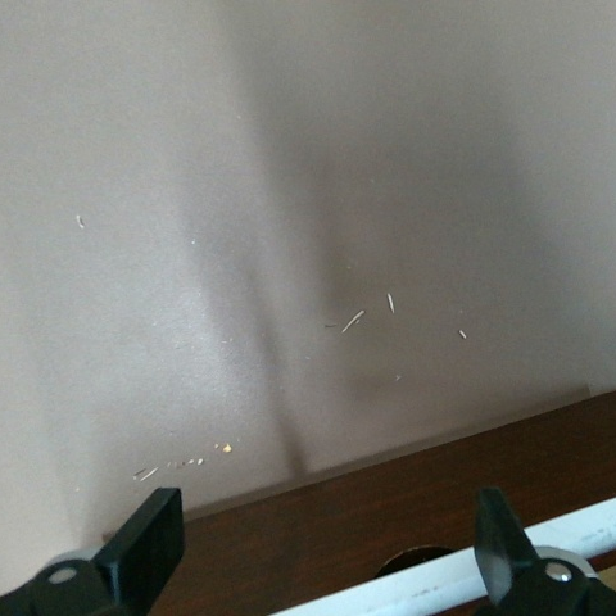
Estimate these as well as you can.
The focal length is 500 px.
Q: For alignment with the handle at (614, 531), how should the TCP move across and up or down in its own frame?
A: Move 3.4 inches right and 0.1 inches down to align with the handle at (614, 531).
